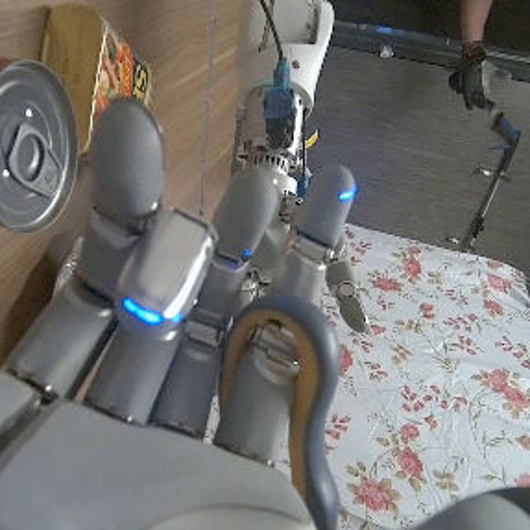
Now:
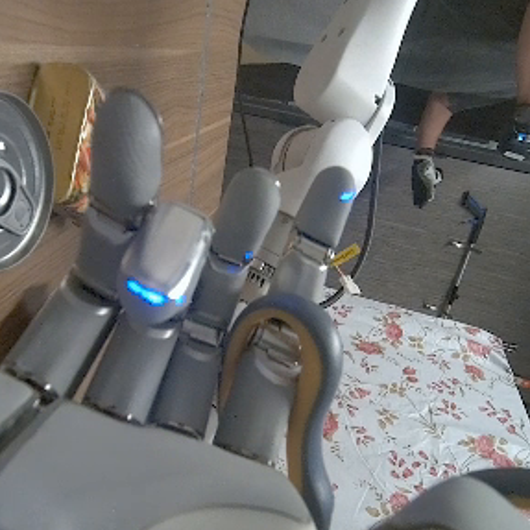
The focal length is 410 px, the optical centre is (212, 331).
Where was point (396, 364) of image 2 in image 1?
[413, 301]
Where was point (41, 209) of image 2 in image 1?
[67, 170]
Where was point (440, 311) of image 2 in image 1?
[463, 244]
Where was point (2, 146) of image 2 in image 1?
[30, 113]
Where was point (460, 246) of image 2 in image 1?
[489, 174]
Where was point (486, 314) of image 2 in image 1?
[511, 247]
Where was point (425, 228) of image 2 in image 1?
[453, 154]
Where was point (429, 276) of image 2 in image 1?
[454, 207]
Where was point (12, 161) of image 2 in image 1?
[39, 127]
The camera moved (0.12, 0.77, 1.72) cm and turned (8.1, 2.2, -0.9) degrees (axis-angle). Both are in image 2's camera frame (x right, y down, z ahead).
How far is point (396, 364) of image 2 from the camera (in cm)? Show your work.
In image 1: (413, 301)
Lens distortion: small
Without the rotation = (413, 301) rotated by (-8.1, -2.2, 0.9) degrees = (394, 362)
Shift in x = 394 − 396 = -2 px, too small to triangulate
Estimated depth ≈ 110.1 cm
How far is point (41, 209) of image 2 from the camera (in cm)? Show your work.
In image 1: (67, 170)
Lens distortion: small, but non-square pixels can throw off triangulation
Estimated depth ≈ 20.8 cm
